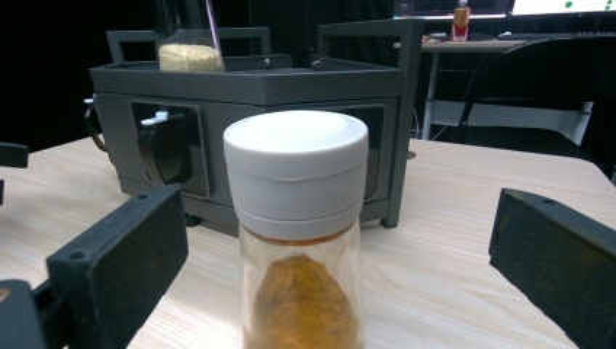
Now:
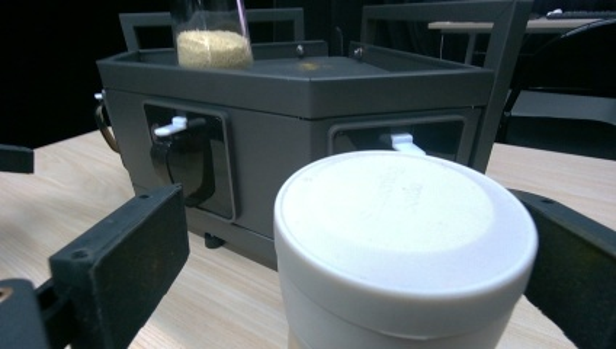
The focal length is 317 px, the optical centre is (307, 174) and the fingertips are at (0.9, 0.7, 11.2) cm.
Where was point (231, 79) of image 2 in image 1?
[203, 78]
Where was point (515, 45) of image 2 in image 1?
[415, 54]
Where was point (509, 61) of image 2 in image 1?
[413, 64]
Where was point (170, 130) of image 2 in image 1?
[154, 120]
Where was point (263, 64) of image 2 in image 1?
[233, 71]
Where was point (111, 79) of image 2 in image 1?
[101, 83]
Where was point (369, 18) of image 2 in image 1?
[323, 35]
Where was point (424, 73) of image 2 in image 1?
[351, 71]
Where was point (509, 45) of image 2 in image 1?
[411, 54]
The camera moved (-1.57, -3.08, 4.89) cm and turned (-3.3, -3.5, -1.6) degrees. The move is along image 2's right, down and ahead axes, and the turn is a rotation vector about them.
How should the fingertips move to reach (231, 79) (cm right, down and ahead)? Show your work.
Same point in image 1: (203, 78)
Lens distortion: small
Corrected for the turn = (203, 78) rotated by (3.3, 3.5, 1.6) degrees = (225, 57)
Parallax in y = 57 - 79 = -22 px
Pixels from centre = 57 - 174 = -117 px
Depth = (focal length * move down - pixels from centre * move ahead) / parallax = (317 * (-3.08) - (-117) * 4.89) / (-22) = (-976.36 - (-572.13)) / (-22) = -404.23 / (-22) = 18.4 cm
Right of the camera = (x - centre x) * depth / focal length = (231 - 307) * 18.4 / 317 = -4.4 cm
Down from the camera = (y - centre y) * depth / focal length = (79 - 174) * 18.4 / 317 = -5.5 cm
From the fingertips = (right, down, depth) - fingertips = (-4.4, -5.5, 18.4) - (0.9, 0.7, 11.2) = (-5.3, -6.2, 7.2) cm
If I closed now, would that point be between the fingertips? no
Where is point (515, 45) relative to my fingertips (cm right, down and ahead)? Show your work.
Same point in image 1: (415, 54)
Lens distortion: small
Corrected for the turn = (415, 54) rotated by (3.3, 3.5, 1.6) degrees = (444, 33)
Parallax in x = 444 - 515 = -71 px
Pixels from centre = 444 - 307 = 137 px
Depth = (focal length * move right - pixels from centre * move ahead) / parallax = (317 * (-1.57) - 137 * 4.89) / (-71) = (-497.69 - 669.93) / (-71) = -1167.62 / (-71) = 16.4 cm
Right of the camera = (x - centre x) * depth / focal length = (515 - 307) * 16.4 / 317 = 10.8 cm
Down from the camera = (y - centre y) * depth / focal length = (45 - 174) * 16.4 / 317 = -6.7 cm
From the fingertips = (right, down, depth) - fingertips = (10.8, -6.7, 16.4) - (0.9, 0.7, 11.2) = (9.9, -7.4, 5.2) cm
If I closed now, would that point be between the fingertips? no
